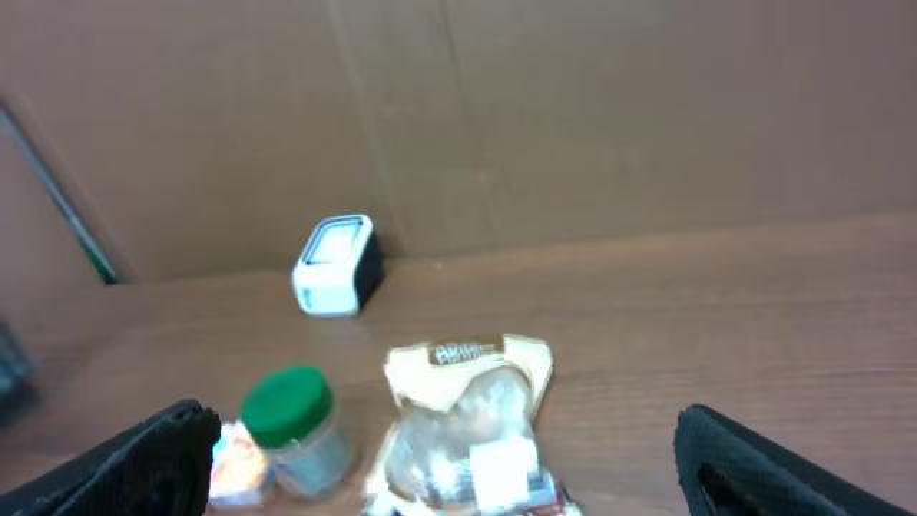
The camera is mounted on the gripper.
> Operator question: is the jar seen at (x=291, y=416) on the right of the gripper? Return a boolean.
False
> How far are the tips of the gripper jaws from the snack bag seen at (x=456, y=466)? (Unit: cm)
Approximately 23.4 centimeters.
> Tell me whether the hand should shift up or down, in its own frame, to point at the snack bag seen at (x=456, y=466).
Down.
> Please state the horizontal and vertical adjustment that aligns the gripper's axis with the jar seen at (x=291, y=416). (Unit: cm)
11.8 centimeters to the left, 17.1 centimeters down.
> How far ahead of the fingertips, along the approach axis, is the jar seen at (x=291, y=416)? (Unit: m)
Approximately 0.181 meters.
